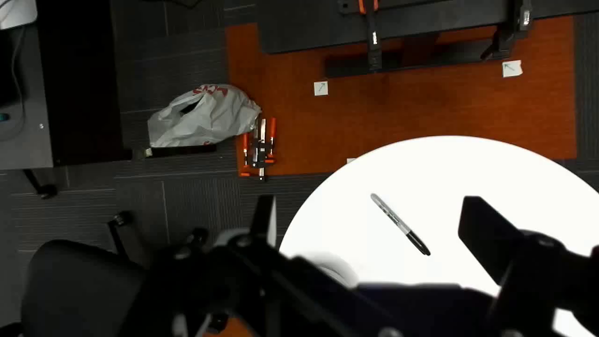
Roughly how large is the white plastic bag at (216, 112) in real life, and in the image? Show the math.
True size ≈ 44.8 cm
Edges: (148, 122), (259, 107)
Size in pixels = √((259 - 148)² + (122 - 107)²) = 112 px
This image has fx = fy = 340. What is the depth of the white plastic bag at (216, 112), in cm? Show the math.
Depth = focal length · true size / size in pixels = 340 · 44.8 / 112 = 136.0 cm
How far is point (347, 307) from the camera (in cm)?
7.7
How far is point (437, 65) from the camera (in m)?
1.12
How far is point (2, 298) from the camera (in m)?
1.79
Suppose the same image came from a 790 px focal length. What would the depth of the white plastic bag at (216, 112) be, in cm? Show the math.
Depth = focal length · true size / size in pixels = 790 · 44.8 / 112 = 316.0 cm
